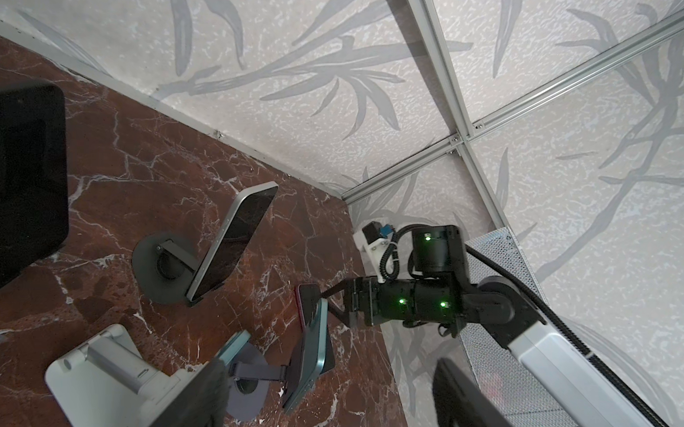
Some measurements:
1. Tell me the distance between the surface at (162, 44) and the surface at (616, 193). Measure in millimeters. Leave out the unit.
890
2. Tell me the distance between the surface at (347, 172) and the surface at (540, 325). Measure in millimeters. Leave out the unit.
592
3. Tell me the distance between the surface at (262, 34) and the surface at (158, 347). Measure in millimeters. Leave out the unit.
406
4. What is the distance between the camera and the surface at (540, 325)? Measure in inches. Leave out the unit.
14.0
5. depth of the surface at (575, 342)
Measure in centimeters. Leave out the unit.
36.1
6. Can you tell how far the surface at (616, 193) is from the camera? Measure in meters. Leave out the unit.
0.659
